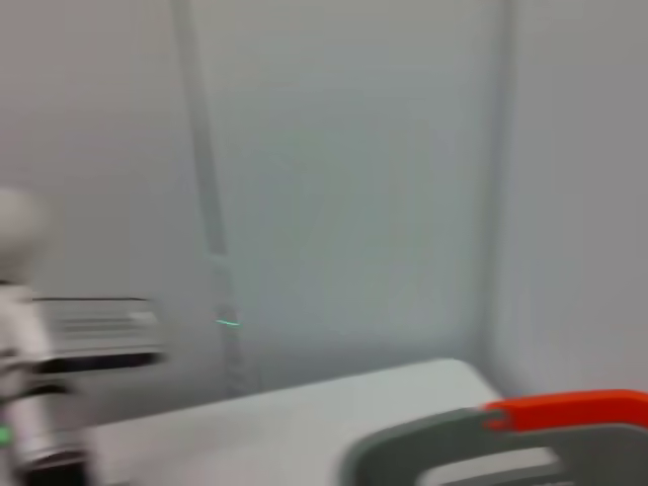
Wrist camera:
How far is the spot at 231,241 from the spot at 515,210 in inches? 12.6 in
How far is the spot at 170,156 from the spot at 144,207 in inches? 2.5 in
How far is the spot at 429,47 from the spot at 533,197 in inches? 7.6 in
